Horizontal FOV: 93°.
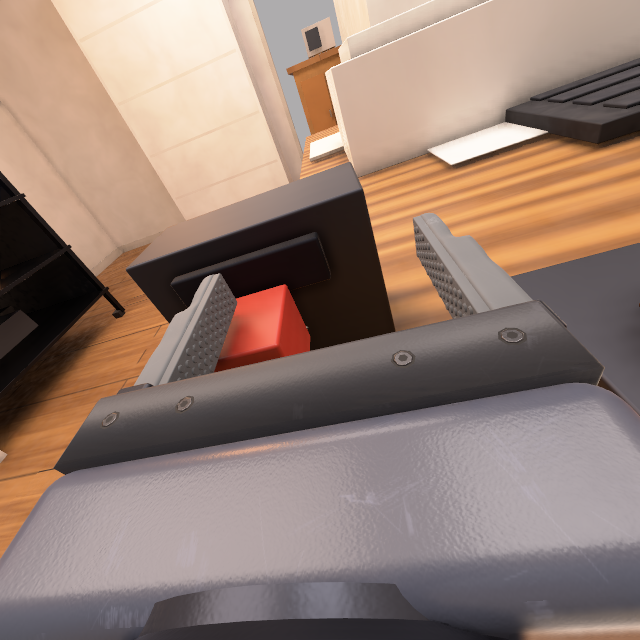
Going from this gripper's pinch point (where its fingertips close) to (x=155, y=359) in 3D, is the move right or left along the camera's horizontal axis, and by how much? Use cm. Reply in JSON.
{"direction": "left", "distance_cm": 5.9}

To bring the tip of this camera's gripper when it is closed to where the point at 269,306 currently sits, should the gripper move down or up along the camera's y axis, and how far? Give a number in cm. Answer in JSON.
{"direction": "down", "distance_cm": 2.1}

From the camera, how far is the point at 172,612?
0.124ft

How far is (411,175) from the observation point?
0.519 m

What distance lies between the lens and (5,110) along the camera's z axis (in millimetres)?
3073

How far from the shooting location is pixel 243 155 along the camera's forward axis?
3.043 meters

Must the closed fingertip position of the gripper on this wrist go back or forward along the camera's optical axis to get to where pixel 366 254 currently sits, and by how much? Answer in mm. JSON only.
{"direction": "forward", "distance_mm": 40}

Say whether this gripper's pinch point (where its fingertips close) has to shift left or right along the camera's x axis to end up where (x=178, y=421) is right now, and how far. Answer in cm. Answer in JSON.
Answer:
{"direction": "left", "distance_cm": 3.0}

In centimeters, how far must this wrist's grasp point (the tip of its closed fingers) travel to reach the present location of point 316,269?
3.4

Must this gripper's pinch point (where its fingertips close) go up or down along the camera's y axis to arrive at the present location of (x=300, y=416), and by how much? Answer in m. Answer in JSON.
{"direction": "down", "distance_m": 0.047}

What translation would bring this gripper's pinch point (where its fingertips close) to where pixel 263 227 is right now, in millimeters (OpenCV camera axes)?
(-32, -27, 28)

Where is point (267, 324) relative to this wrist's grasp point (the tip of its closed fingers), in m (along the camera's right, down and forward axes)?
(-0.025, 0.031, 0.001)

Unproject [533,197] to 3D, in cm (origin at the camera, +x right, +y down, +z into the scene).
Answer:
(23.7, -13.6, 33.7)

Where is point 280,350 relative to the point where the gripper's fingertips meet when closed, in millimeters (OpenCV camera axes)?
(-17, 43, -11)

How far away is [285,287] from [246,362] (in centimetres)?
5.4

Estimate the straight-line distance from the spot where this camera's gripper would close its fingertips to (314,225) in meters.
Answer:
0.039

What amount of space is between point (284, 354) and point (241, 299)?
57 mm

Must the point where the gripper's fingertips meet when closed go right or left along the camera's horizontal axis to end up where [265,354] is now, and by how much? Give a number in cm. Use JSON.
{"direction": "left", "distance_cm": 2.4}

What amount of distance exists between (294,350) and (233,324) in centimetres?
3.6

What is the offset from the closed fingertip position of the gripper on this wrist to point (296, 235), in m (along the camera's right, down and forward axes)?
(-0.013, -0.023, 0.031)
